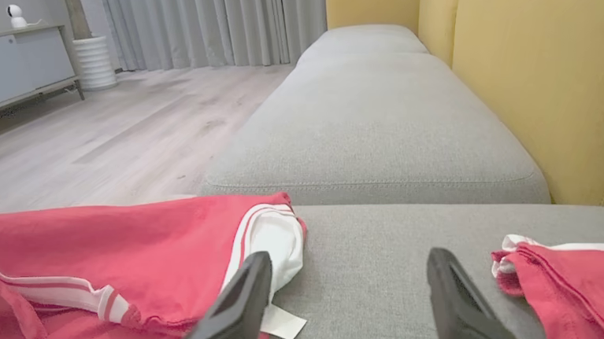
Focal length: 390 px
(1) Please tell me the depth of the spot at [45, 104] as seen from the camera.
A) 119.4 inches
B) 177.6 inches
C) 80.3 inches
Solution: A
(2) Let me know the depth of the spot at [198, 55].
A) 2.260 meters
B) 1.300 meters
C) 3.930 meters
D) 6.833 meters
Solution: C
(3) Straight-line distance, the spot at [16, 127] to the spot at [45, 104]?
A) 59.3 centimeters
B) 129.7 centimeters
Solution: A
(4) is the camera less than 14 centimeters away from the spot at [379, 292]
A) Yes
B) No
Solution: B
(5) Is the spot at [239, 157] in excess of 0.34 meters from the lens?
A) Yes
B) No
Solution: A
